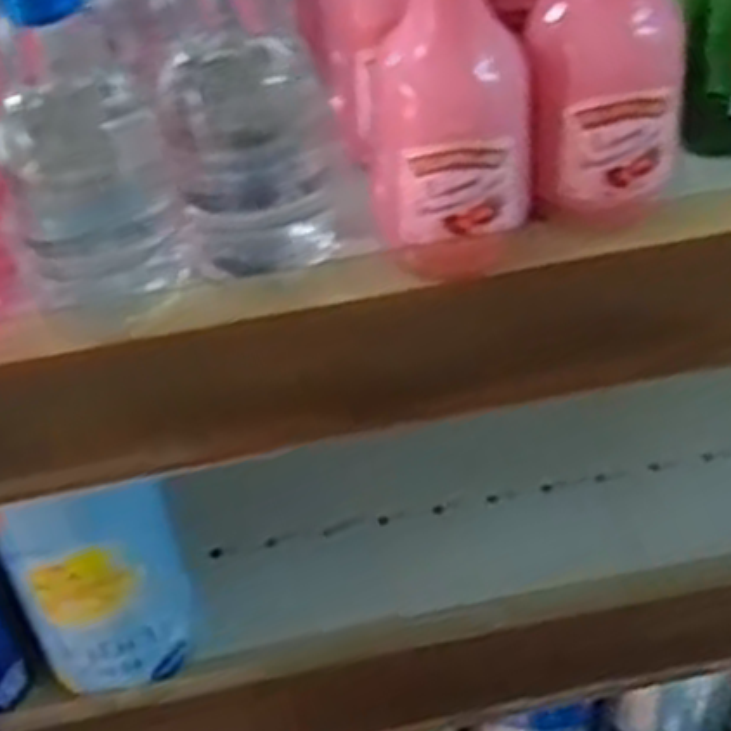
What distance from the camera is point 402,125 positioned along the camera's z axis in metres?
0.320

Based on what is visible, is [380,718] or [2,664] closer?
[2,664]

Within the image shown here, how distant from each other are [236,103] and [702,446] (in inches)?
11.36

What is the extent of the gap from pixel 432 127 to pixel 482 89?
1.5 cm

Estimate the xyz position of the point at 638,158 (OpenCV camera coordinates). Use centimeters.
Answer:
(6.9, -5.2, 33.7)

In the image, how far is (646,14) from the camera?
322 mm

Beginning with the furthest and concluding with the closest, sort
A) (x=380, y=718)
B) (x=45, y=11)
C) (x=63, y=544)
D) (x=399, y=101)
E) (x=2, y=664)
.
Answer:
(x=380, y=718), (x=2, y=664), (x=63, y=544), (x=399, y=101), (x=45, y=11)

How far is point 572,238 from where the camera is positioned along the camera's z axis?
13.81 inches

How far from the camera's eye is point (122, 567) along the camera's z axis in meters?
0.440

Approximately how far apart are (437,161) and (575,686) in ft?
1.211

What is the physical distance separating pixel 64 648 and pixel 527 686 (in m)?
0.237

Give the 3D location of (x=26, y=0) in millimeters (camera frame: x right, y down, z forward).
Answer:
(-72, -78, 283)

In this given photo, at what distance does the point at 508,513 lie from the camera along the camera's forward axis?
0.543 m

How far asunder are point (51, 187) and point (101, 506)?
14.7 centimetres

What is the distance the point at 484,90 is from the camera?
0.316 meters

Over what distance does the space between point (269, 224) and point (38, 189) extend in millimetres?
62

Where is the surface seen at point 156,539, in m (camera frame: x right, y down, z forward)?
(-0.072, 0.060, 0.465)

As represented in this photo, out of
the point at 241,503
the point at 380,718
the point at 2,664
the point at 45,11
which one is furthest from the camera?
the point at 380,718

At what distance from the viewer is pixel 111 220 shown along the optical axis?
1.076 feet

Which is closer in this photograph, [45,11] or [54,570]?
[45,11]

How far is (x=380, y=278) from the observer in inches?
13.83

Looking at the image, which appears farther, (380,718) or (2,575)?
(380,718)

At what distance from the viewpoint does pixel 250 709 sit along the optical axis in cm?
59.7
